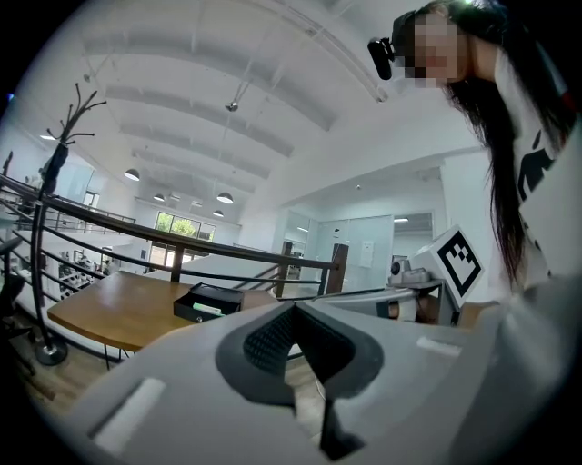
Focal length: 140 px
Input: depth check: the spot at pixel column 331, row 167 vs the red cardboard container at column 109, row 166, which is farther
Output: No red cardboard container visible
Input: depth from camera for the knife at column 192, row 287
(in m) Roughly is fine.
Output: Knife not visible
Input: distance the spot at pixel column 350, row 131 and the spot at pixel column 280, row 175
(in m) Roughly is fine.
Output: About 2.2 m
